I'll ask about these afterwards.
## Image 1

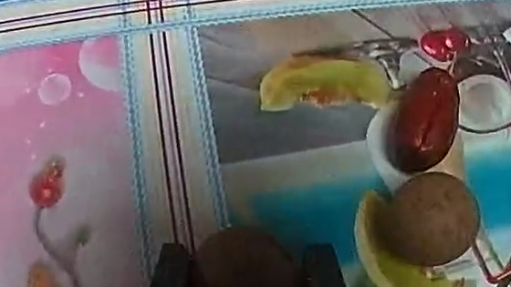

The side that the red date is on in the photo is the right.
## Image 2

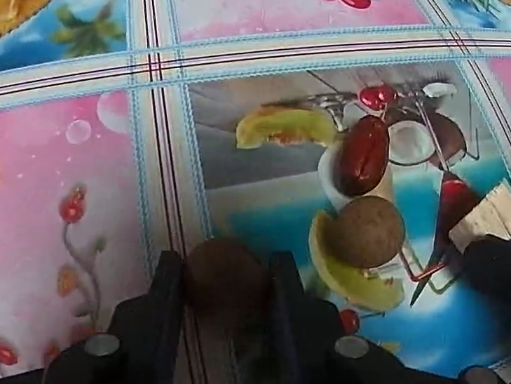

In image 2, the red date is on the right.
